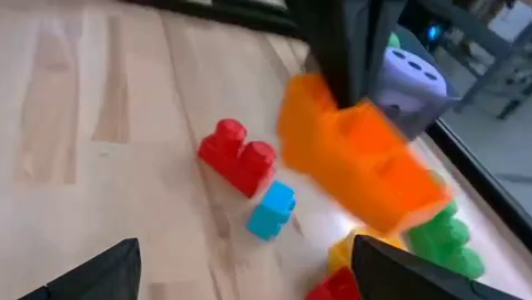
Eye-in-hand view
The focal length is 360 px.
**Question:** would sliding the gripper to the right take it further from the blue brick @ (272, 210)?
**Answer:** no

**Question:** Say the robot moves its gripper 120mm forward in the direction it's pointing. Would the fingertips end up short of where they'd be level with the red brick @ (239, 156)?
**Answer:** yes

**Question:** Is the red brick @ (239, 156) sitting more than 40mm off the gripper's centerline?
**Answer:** no

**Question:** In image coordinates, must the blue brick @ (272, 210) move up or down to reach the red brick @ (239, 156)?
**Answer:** up

